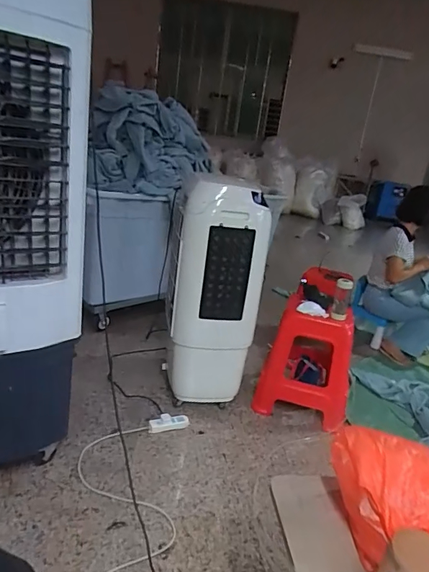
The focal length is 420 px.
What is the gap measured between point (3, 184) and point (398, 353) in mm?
2479

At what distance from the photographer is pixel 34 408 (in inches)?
51.13

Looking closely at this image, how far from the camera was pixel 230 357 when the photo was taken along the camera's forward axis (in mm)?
1732

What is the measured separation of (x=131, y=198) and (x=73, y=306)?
1007 millimetres

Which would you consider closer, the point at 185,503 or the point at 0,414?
the point at 0,414

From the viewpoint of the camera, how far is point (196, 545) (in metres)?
1.258

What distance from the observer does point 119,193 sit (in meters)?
2.066

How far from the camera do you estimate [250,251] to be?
161.7 centimetres

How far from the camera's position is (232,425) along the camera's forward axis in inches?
70.87

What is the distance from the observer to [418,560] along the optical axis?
0.571 metres

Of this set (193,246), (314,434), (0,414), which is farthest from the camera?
(314,434)

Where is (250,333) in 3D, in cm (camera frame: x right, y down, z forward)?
(14.6, 19.6, 171.1)

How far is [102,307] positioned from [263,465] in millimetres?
1207

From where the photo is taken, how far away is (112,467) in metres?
1.488

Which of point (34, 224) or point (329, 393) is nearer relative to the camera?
point (34, 224)

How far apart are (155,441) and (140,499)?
0.275 metres

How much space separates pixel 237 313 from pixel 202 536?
773mm

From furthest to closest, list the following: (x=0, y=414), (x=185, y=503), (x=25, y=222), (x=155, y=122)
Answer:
(x=155, y=122) > (x=185, y=503) > (x=0, y=414) > (x=25, y=222)

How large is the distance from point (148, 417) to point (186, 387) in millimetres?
201

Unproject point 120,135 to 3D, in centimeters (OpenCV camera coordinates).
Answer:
(-50.7, -81.0, 225.6)

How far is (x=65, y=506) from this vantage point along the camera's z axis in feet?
4.355

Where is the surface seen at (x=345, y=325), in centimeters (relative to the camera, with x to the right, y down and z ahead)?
(56.8, 17.0, 180.7)

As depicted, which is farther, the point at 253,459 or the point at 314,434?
the point at 314,434
